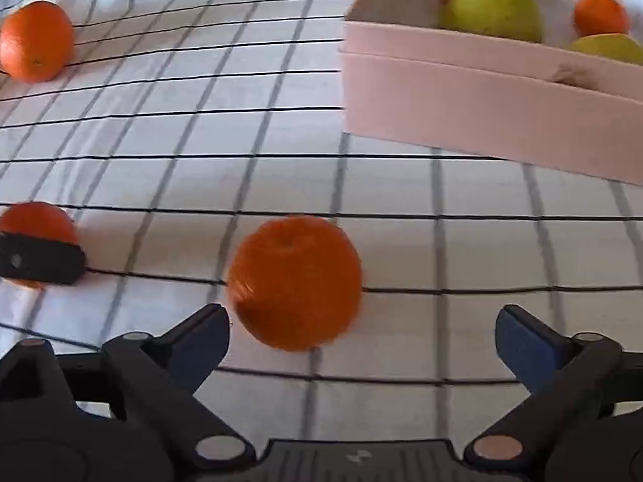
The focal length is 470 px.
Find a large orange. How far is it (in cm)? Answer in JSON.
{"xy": [296, 273], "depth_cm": 15.0}
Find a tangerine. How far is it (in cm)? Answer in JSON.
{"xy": [37, 219], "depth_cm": 17.6}
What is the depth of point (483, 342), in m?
0.172
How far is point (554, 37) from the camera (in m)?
0.309
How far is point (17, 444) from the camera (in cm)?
4.6
